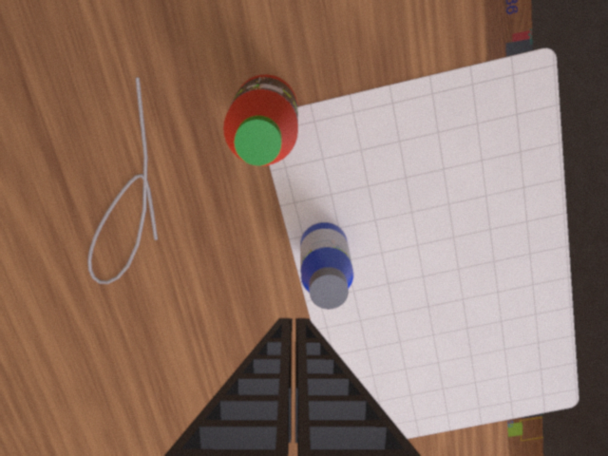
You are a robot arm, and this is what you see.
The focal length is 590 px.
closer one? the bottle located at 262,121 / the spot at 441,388 bottle located at 262,121
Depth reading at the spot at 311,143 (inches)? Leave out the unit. 19.5
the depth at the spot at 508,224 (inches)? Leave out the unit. 20.8
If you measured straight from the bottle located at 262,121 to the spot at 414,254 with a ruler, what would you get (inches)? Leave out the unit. 9.0
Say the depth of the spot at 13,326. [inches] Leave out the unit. 22.2
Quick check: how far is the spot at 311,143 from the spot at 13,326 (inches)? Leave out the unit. 13.1
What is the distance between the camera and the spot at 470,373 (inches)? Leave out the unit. 23.2
